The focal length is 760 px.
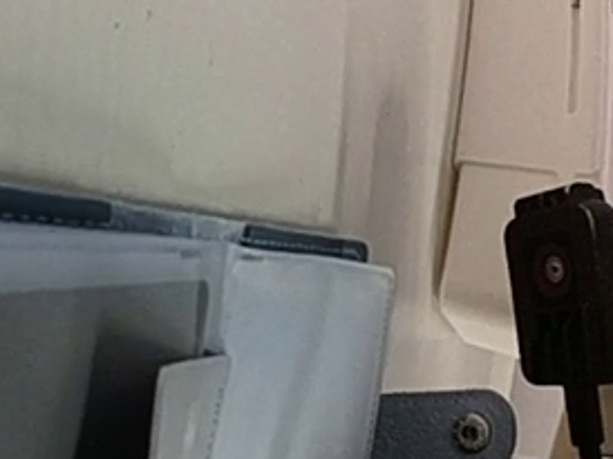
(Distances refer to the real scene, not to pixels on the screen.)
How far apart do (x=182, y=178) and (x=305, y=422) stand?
0.058 meters

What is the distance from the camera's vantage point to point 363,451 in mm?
163

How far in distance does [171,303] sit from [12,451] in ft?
0.111

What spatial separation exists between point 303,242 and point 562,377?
0.100 meters

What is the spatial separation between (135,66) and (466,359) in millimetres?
319

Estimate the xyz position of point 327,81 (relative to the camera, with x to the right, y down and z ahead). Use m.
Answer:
(0.005, -0.033, 0.171)

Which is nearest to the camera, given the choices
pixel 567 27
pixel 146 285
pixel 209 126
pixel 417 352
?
pixel 146 285

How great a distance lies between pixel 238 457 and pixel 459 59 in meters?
0.216

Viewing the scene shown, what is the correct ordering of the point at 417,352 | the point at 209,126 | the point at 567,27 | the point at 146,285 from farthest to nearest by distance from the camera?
the point at 567,27, the point at 417,352, the point at 209,126, the point at 146,285

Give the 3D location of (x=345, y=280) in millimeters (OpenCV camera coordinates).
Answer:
(8, 10, 150)

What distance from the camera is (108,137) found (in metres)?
0.100

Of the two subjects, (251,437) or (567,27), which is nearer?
(251,437)

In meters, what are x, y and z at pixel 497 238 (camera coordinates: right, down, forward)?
(0.074, 0.003, 0.291)

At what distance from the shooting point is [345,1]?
0.587 ft

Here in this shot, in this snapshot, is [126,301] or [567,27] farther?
[567,27]

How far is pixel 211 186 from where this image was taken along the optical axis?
0.414ft

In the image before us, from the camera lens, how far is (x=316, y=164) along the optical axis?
0.169m

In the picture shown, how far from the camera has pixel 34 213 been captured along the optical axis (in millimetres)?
82

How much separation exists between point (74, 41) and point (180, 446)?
0.197 ft

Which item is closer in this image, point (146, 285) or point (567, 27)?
point (146, 285)

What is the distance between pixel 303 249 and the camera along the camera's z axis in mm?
155

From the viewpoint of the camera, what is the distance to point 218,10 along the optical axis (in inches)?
4.85

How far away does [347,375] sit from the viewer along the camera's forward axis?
155 mm
